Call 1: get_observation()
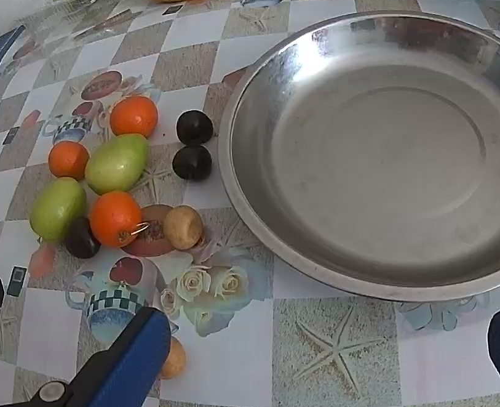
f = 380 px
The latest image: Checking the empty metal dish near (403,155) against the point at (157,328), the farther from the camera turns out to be the empty metal dish near (403,155).
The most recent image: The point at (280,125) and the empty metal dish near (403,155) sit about 8.9cm from each other.
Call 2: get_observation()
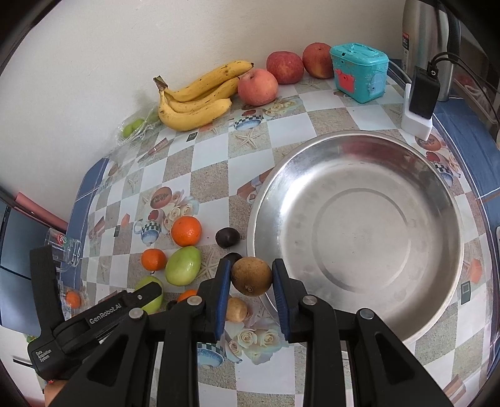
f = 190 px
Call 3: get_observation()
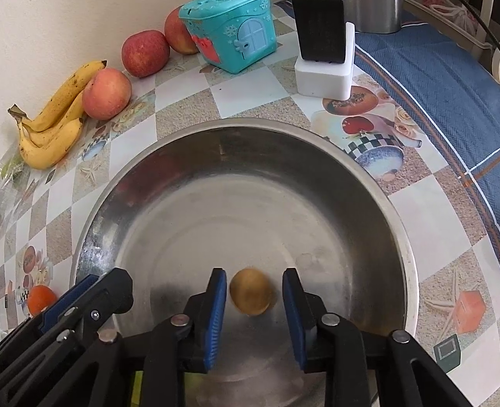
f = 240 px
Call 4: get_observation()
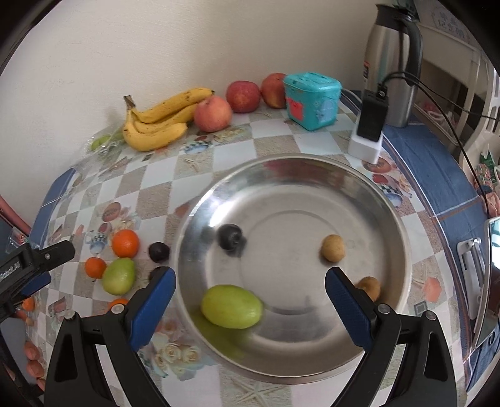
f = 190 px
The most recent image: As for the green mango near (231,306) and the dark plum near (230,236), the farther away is the dark plum.
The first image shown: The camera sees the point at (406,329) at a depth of 17.8cm.
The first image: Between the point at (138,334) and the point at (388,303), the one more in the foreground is the point at (138,334).
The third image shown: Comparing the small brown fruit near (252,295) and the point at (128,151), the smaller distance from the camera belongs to the small brown fruit near (252,295).
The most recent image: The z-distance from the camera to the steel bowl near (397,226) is 15.0cm.
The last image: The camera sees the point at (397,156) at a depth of 23.6cm.
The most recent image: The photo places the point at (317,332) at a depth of 14.4cm.
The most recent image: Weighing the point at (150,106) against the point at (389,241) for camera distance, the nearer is the point at (389,241).
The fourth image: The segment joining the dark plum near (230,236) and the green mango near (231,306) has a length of 7.3cm.
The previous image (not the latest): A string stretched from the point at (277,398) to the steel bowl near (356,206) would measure 12.7cm.
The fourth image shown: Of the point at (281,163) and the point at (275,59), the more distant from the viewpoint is the point at (275,59).
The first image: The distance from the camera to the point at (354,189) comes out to 22.9cm.
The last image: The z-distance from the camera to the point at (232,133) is 32.2cm.
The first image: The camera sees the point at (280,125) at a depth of 26.7cm.
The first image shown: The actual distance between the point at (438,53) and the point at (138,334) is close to 29.0cm.
